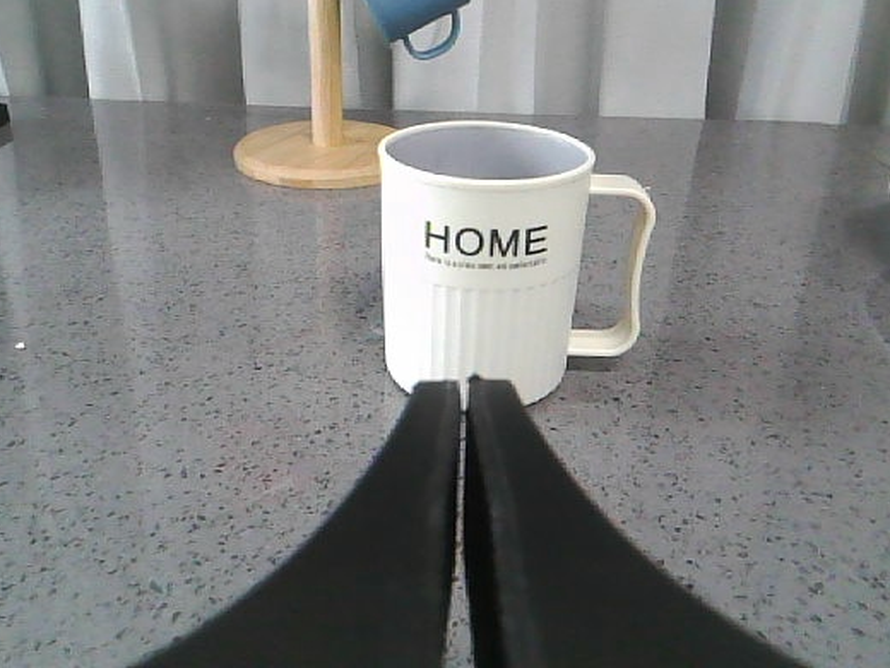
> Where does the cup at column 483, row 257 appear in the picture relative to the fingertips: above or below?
above
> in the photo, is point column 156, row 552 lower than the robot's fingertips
yes
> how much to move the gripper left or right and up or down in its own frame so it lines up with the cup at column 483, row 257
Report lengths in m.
right by 0.004 and down by 0.041
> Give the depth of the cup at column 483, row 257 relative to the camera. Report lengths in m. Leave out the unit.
0.299
